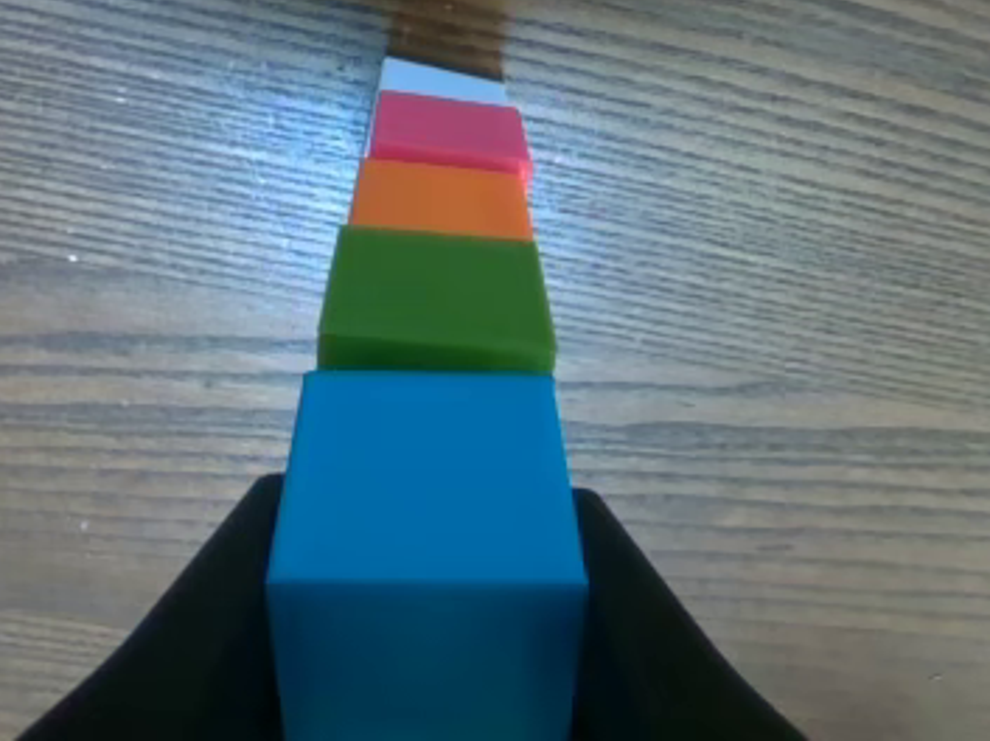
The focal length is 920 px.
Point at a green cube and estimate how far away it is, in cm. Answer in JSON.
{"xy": [436, 296], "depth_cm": 10.3}
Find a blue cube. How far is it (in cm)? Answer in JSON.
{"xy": [422, 582], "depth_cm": 7.3}
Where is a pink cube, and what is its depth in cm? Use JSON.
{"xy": [441, 133], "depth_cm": 14.6}
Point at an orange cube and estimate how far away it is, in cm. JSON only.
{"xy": [422, 197], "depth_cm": 12.7}
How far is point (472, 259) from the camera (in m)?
0.11
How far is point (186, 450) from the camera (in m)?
0.24
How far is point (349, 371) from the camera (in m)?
0.10
